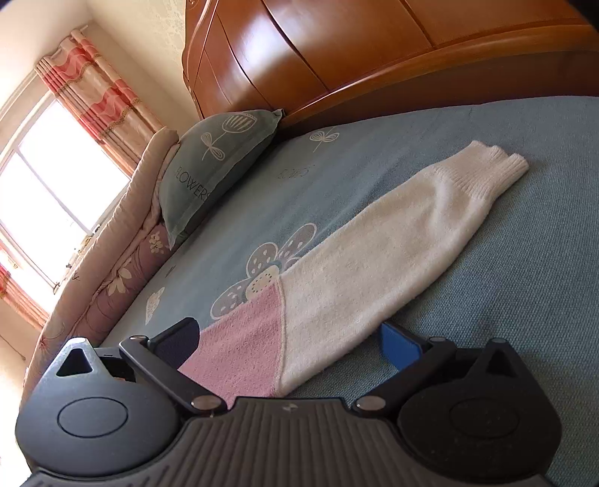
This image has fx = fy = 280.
The spot at 118,173 sits 204.8 cm from the camera.
From the viewpoint of this photo, the spot at 322,51 is 37.4 cm away.
The spot at 324,38 sits 34.4 cm from the camera.
As the crow flies, the spot at 324,38 to the spot at 322,51 is 3.0 cm.
Relative to the camera, the spot at 245,157 sits at a depth of 66.6 cm.
